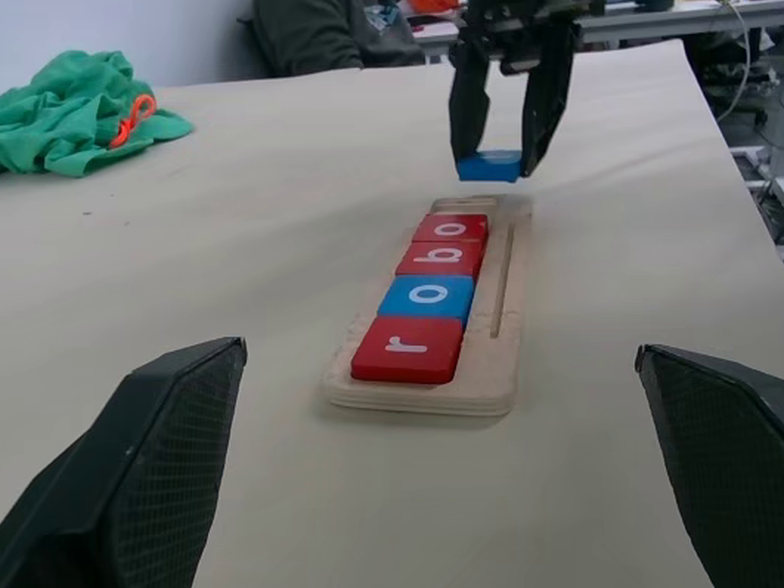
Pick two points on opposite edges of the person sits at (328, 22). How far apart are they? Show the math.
True span ~ 27.5 cm
Edge pixels: (251, 22), (406, 22)
Apparent span = 406 - 251 = 155 px
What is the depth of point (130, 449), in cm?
6.2
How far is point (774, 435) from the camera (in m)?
0.067
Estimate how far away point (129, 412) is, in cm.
6.8
